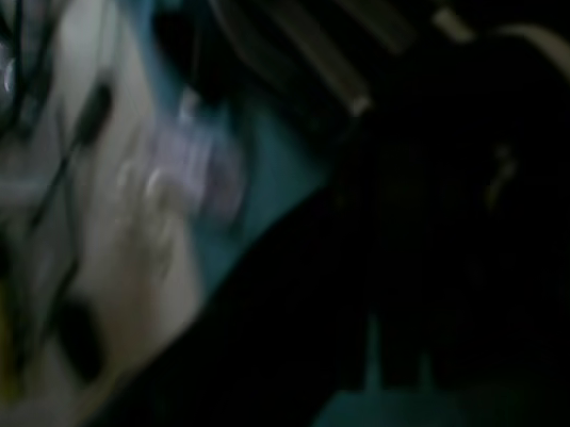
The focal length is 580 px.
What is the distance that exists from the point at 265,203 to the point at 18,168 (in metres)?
0.631

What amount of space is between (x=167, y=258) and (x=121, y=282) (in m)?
0.118

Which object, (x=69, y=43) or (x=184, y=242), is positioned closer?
(x=184, y=242)

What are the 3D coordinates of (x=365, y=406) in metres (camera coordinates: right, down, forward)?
(0.041, 0.096, 0.283)

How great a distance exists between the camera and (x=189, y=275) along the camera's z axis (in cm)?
48.2

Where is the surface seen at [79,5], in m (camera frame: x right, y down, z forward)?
(-0.214, -0.223, 0.688)

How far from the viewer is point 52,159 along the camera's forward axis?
0.777m

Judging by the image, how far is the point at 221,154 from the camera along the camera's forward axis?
41.0 centimetres

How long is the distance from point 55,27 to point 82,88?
12.9 centimetres

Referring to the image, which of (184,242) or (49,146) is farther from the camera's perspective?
(49,146)

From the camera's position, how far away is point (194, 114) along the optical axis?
44.1 centimetres

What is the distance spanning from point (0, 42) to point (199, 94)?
609mm

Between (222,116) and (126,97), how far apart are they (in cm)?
19.6

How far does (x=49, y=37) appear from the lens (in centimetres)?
78.2

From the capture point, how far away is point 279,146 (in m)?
0.346

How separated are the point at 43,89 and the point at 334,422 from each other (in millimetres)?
646

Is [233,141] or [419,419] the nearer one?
[419,419]

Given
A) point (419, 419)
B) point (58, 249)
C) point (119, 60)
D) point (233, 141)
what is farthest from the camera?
point (58, 249)

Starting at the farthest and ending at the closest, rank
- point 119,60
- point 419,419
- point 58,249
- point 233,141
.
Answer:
1. point 58,249
2. point 119,60
3. point 233,141
4. point 419,419

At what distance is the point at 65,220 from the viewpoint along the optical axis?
2.456 feet

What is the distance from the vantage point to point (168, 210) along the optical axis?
508 millimetres

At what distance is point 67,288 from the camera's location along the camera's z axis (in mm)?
749

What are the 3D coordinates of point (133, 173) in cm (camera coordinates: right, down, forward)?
(-13.2, -3.6, 56.8)
